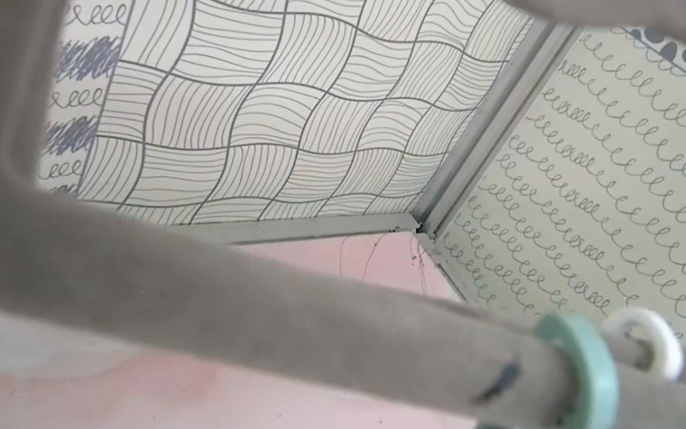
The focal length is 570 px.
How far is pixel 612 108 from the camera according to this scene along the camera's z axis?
0.526 meters

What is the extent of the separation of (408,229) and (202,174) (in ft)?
0.874

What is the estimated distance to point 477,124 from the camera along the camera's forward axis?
0.600m

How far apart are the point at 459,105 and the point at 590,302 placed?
21.3 cm

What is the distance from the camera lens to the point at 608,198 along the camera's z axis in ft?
1.750

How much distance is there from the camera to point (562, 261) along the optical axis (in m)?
0.572

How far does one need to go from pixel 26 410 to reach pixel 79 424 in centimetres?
2.7

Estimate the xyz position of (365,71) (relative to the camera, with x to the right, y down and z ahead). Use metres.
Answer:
(0.018, -0.112, 0.464)

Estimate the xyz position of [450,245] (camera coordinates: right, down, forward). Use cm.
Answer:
(12.3, 3.0, 67.3)

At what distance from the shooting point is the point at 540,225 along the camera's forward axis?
58.9 centimetres

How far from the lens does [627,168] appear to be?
0.520 metres

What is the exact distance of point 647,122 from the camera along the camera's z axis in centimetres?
50.3

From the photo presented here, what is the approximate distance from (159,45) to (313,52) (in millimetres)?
118

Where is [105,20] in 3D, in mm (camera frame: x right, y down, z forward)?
(-137, -105, 317)

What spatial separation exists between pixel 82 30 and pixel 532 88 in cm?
42.5

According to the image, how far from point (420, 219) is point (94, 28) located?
43.1cm

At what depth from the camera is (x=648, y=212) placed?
0.509 meters

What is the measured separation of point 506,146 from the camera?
0.610 meters
